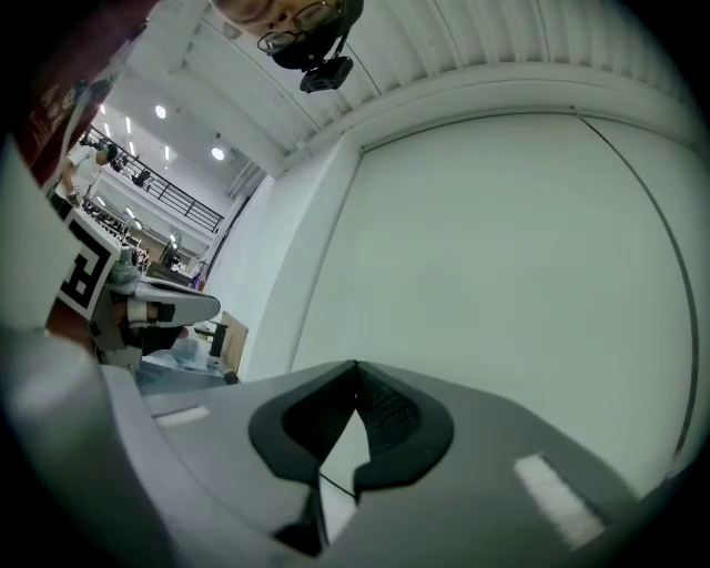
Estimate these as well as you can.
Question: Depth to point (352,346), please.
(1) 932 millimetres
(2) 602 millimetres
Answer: (2) 602 millimetres

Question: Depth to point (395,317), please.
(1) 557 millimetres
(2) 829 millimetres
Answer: (1) 557 millimetres

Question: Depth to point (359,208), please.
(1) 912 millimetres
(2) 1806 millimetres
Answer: (1) 912 millimetres

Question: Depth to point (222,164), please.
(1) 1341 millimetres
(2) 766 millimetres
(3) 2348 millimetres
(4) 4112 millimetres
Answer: (4) 4112 millimetres

